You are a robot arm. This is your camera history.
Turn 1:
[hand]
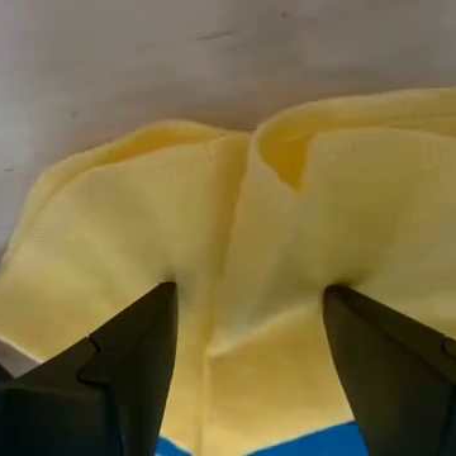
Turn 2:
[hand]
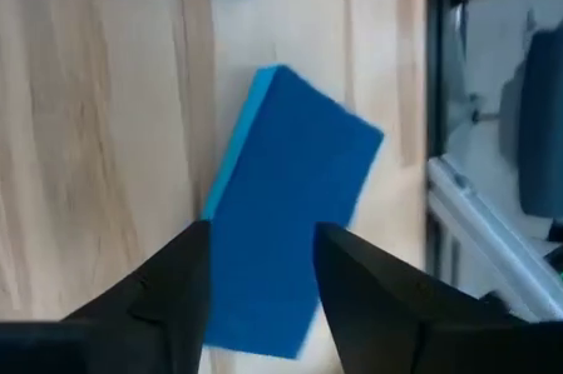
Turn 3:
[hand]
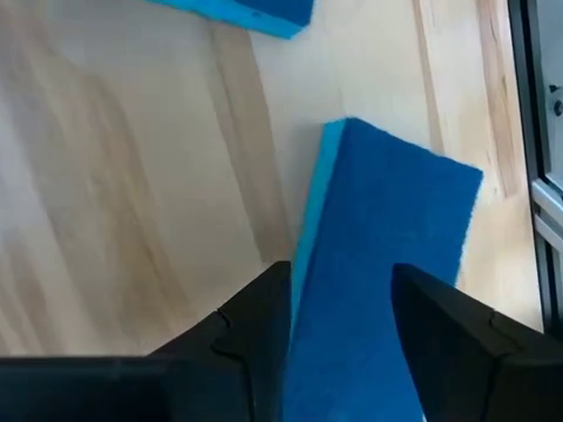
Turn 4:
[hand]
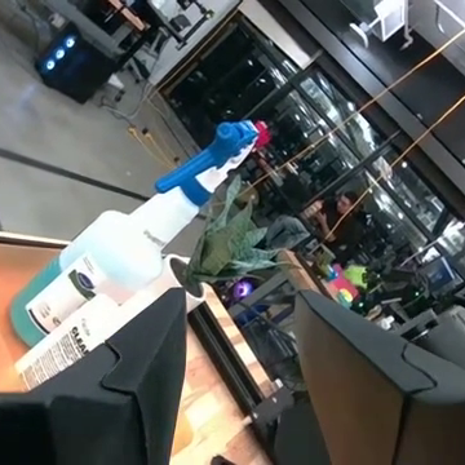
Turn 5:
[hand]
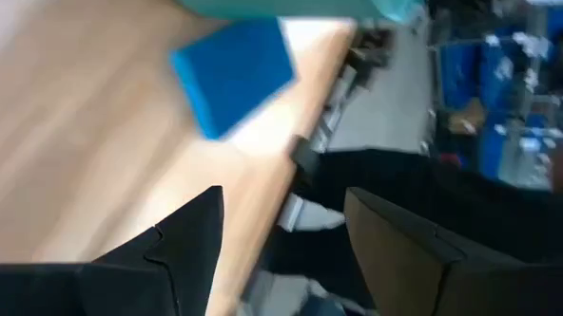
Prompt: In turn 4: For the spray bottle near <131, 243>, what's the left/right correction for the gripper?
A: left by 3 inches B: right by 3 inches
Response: A

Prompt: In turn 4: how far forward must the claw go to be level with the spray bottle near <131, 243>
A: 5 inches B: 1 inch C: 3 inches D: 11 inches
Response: D

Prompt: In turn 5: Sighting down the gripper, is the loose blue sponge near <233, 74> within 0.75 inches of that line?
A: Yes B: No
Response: B

